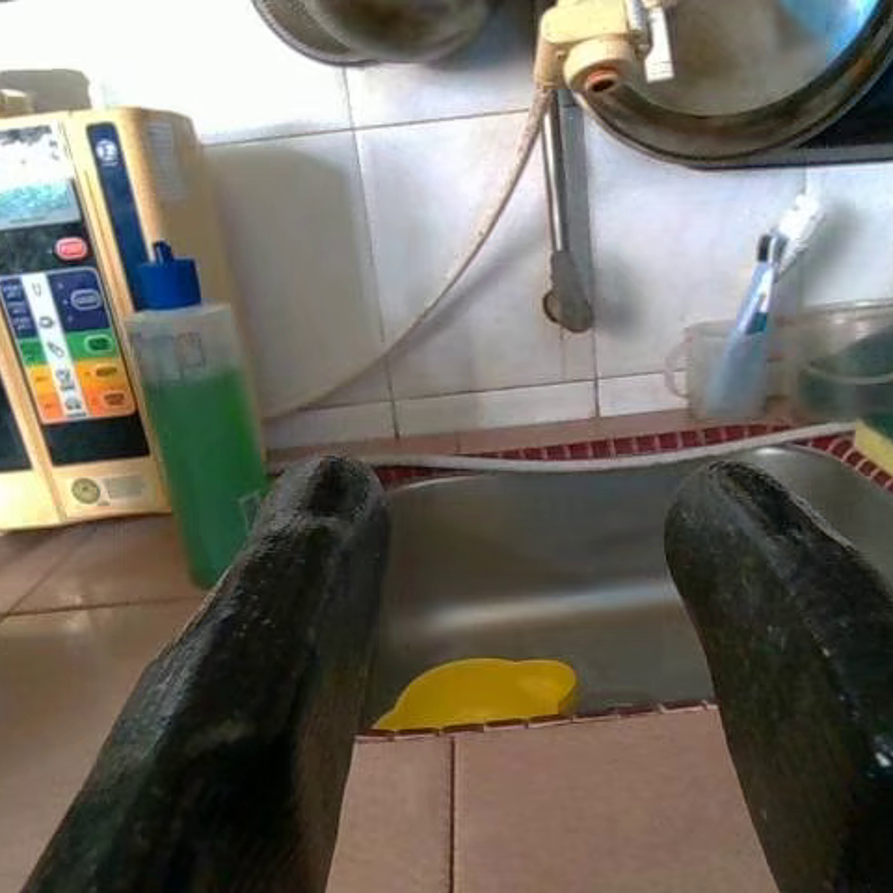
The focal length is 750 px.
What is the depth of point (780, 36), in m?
0.532
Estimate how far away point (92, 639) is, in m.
0.422
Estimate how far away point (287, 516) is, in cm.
8.5
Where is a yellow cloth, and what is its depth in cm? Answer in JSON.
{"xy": [479, 694], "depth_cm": 51.1}
